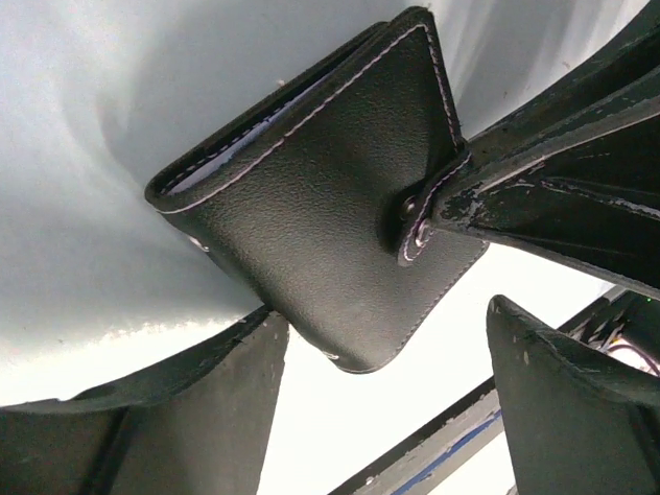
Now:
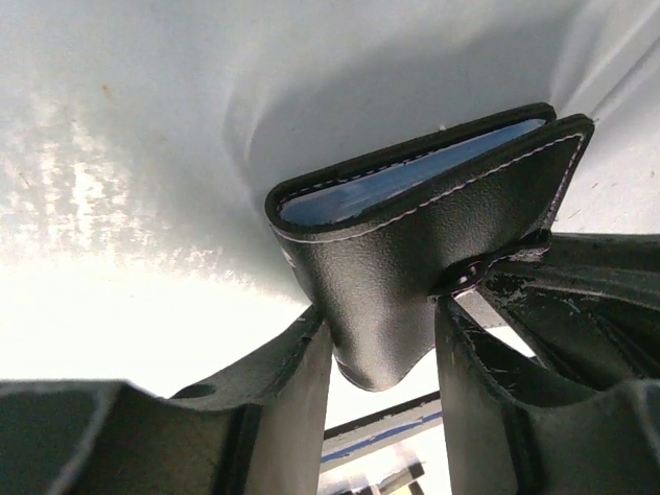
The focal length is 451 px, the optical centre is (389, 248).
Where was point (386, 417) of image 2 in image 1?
[449, 421]
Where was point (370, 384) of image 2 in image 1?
[361, 365]
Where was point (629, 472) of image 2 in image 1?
on the gripper
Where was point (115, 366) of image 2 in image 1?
hidden
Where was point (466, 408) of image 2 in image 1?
on the gripper
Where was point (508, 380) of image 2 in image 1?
on the gripper
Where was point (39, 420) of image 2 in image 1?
on the gripper
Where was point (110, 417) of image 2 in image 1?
on the gripper
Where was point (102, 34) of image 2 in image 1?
out of view
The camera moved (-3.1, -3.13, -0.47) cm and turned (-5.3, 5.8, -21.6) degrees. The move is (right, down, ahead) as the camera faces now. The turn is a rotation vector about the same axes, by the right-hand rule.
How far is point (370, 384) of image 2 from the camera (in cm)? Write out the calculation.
Match in image 1: (361, 365)
Lens distortion: small
Corrected for the turn = (361, 365) rotated by (5.3, -5.8, 21.6) degrees = (283, 297)
Disparity in x = 283 - 370 = -87 px
Pixels from centre = 283 - 389 = -106 px
Depth = (focal length · move right - pixels from centre · move ahead) / disparity = (451 · (-3.1) - (-106) · (-0.47)) / (-87) = (-1398.1 - 49.82) / (-87) = -1447.92 / (-87) = 16.6 cm
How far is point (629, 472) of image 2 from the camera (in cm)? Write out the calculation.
Match in image 1: it moves with the camera, so can't triangulate
Estimated depth ≈ 3.6 cm
